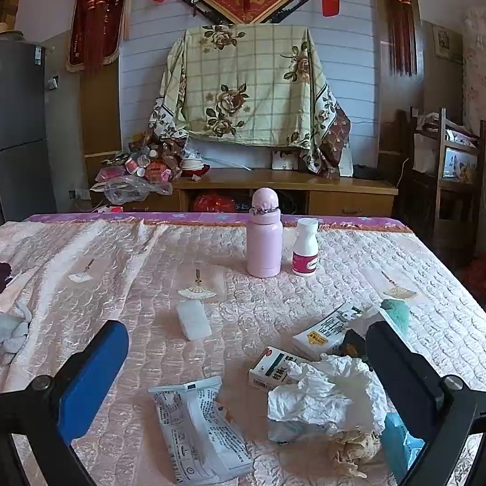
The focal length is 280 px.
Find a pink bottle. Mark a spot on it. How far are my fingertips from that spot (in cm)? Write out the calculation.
Where the fingertips would meet: at (244, 315), depth ≈ 13.1 cm
Pink bottle: at (264, 229), depth ≈ 50.4 cm
Forward = object depth − fingertip depth = 50.4 − 13.1 = 37.3 cm
Right of the fingertips ≈ 3.6 cm
Down from the fingertips ≈ -5.9 cm
Straight-line distance = √(forward² + right² + down²) = √(37.3² + 3.6² + (-5.9)²) = 37.9 cm
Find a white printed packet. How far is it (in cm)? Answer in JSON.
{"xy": [206, 447], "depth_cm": 20.8}
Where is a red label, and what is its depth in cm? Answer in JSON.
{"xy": [302, 264], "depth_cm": 53.6}
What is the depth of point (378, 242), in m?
0.686
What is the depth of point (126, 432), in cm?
24.0
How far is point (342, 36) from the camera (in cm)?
138.0
